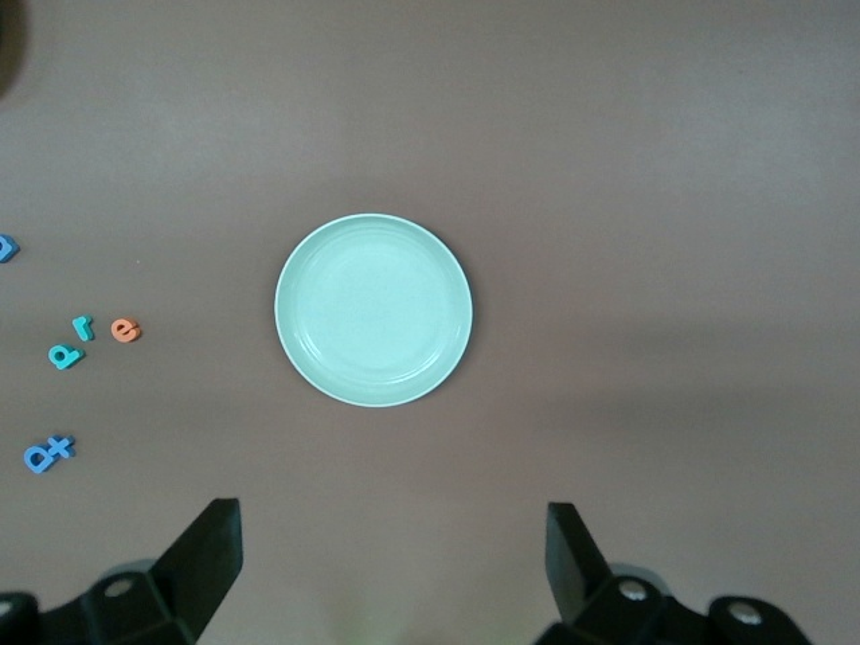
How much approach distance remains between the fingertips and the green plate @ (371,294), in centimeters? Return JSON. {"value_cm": 38.3}
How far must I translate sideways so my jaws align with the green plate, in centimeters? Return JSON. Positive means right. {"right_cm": -4.9}
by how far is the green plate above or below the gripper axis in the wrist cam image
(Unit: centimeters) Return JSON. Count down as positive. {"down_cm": -4.6}
